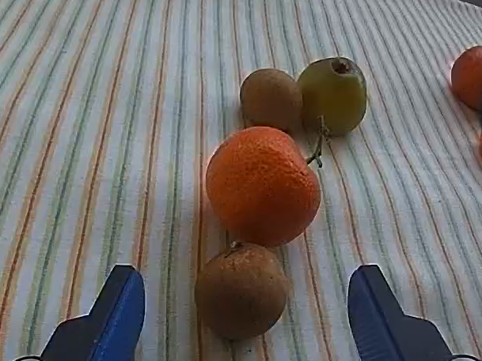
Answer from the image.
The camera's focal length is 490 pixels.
If the robot turned its wrist camera as little as possible so that the striped cloth at pixel <8, 120> ended up dead centre, would it turn left or right? left
Which side should I shove the green fruit at pixel <333, 84> from, left or right, so it slides out of the frame across the closer side edge? left
